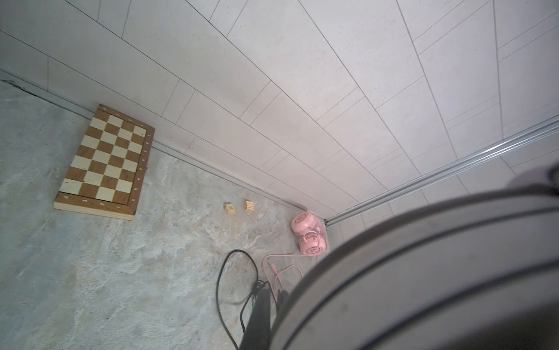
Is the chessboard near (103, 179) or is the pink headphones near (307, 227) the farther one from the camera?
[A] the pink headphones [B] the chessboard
A
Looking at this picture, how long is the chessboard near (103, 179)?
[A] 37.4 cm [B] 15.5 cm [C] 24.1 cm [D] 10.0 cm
C
